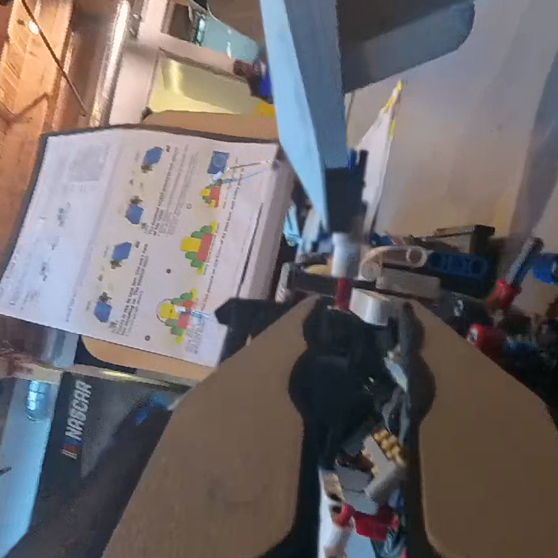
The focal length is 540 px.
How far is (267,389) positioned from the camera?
99 millimetres

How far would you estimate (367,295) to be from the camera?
157mm

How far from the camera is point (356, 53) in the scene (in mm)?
177

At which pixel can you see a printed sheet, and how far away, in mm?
[139,242], 743 mm

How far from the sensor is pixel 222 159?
0.733 metres

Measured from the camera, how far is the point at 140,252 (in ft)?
2.419
